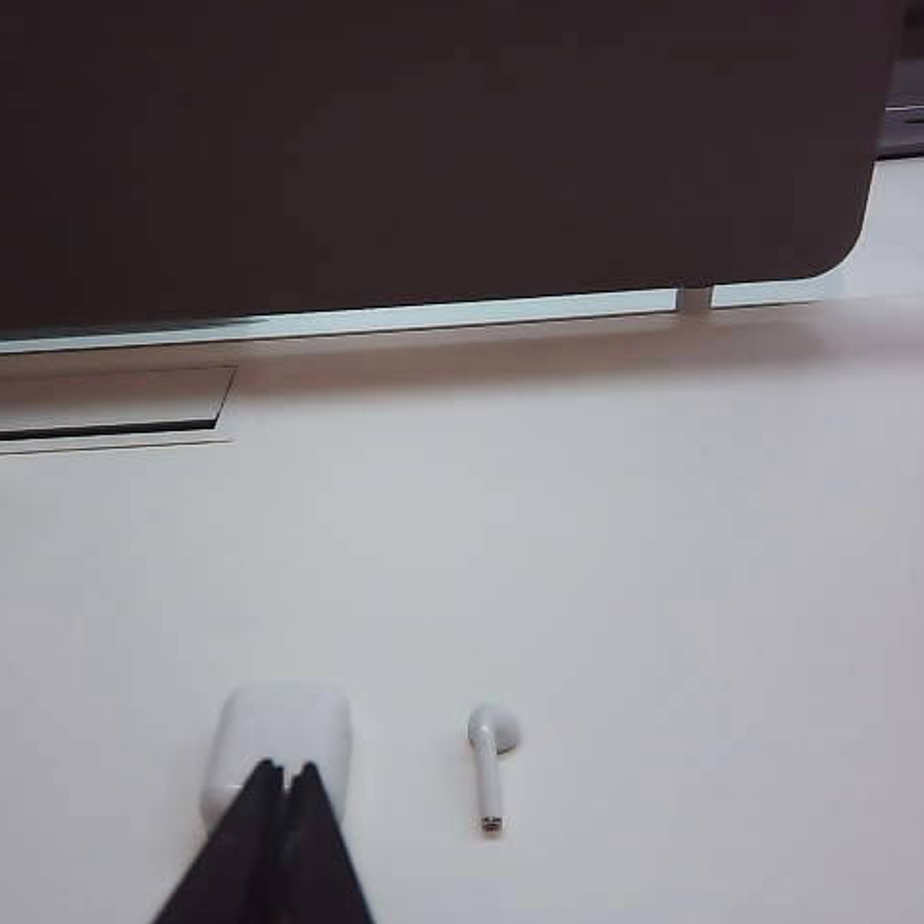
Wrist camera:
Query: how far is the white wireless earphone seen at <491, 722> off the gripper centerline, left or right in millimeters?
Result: right: 46mm
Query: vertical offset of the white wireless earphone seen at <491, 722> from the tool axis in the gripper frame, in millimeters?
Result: down: 146mm
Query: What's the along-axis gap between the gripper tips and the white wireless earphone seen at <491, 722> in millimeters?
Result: 142mm
